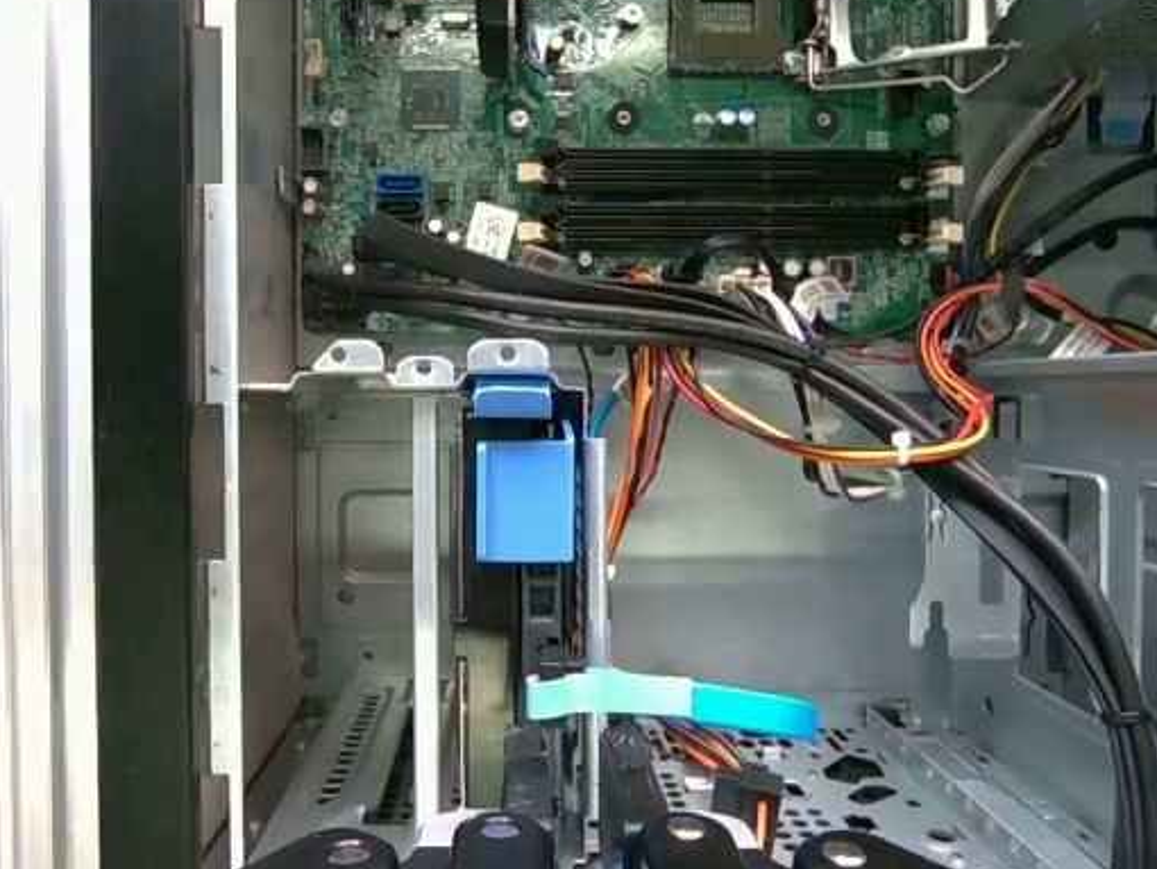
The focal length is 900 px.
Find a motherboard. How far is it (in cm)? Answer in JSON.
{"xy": [550, 62], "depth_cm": 33.1}
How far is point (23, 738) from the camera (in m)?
0.35
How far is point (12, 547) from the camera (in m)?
0.35
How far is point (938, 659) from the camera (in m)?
0.35
